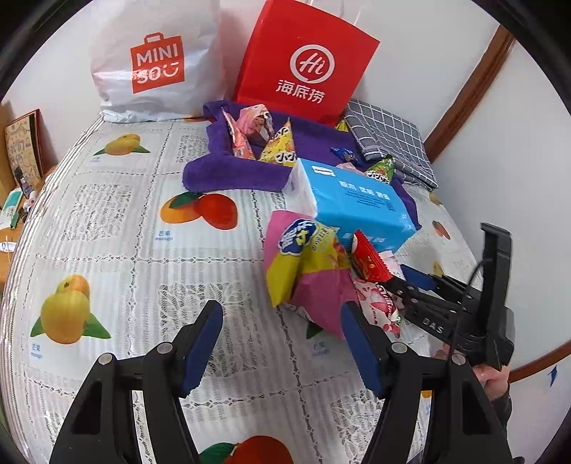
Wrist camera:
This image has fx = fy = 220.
Q: Depth estimate for the blue tissue box at x=348, y=202, please.
a) 38 cm
b) 21 cm
c) 11 cm
A: b
Q: Depth estimate for the yellow snack packet at x=280, y=149, please.
a) 16 cm
b) 26 cm
A: b
Q: Depth estimate for the grey checked cloth at x=383, y=134, please.
a) 17 cm
b) 47 cm
c) 28 cm
A: b
Q: Depth estimate for the red packet at x=369, y=263, please.
a) 32 cm
b) 20 cm
c) 53 cm
d) 12 cm
A: b
Q: Depth estimate for the purple towel at x=218, y=170, please.
a) 22 cm
b) 13 cm
A: a
